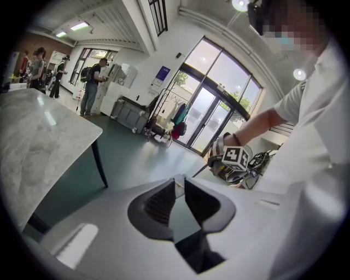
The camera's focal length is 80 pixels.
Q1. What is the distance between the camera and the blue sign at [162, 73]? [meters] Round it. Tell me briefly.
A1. The blue sign at [162, 73] sits 2.12 m from the camera.

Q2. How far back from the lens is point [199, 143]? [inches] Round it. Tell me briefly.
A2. The z-distance from the camera to point [199, 143] is 125 in.

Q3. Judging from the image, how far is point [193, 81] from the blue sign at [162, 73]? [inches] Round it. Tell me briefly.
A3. The real-world distance between point [193, 81] and the blue sign at [162, 73] is approximately 43 in.

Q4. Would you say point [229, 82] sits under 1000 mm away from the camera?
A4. No.

